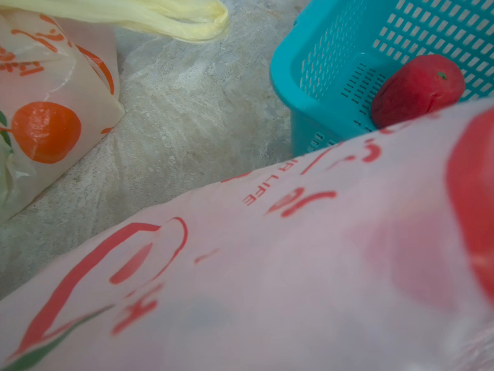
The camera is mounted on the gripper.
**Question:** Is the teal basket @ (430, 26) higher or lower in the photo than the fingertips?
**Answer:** In the photo, the teal basket @ (430, 26) appears higher than the fingertips.

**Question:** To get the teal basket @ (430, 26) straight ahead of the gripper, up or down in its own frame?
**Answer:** Move up.

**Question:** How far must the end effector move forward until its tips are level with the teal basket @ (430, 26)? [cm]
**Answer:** Estimated 23.5 cm.

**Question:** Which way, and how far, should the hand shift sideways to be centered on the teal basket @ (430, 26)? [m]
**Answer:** I'd say 0.204 m right.

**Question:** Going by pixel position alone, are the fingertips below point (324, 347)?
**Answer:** No.

